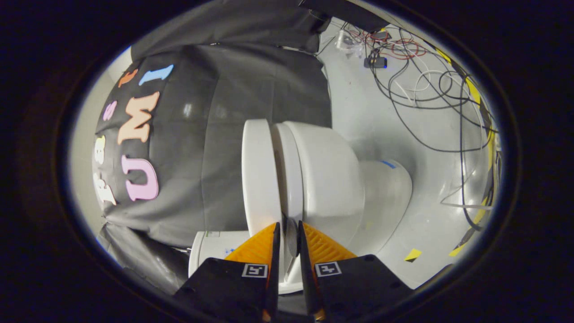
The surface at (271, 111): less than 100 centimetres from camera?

yes

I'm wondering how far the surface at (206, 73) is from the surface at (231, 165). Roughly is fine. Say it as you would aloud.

sixty-four centimetres

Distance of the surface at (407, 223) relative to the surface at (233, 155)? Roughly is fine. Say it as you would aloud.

seventy-three centimetres

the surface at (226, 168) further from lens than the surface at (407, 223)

yes

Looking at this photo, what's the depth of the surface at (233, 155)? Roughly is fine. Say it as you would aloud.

sixty-seven centimetres

